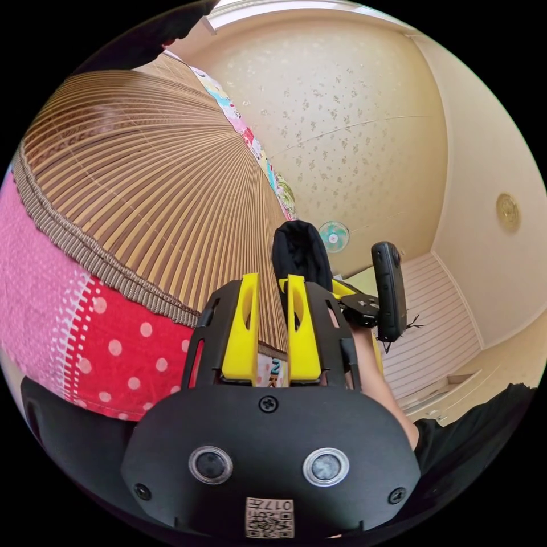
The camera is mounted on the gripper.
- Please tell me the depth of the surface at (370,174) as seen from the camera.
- 148.9 cm
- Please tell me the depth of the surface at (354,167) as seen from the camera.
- 144.1 cm
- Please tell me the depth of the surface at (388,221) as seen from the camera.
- 202.6 cm
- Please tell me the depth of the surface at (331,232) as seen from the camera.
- 177.1 cm
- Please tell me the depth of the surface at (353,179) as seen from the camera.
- 155.0 cm
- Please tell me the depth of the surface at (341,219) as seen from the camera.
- 198.0 cm
